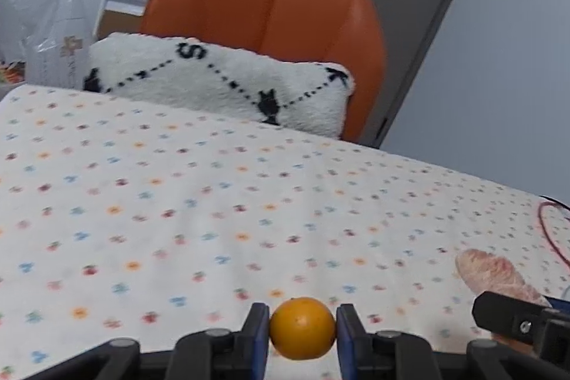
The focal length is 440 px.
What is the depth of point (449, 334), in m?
0.282
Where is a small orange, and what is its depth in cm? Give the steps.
Location: (302, 328)
Opposite edges: (302, 297), (302, 359)
Apparent span = 359 − 297 = 62 px
Actual span ≈ 2.1 cm
Depth = focal length × actual span / apparent span = 440 × 2.1 / 62 = 14.9 cm
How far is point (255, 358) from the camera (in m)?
0.108
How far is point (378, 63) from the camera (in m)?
0.813
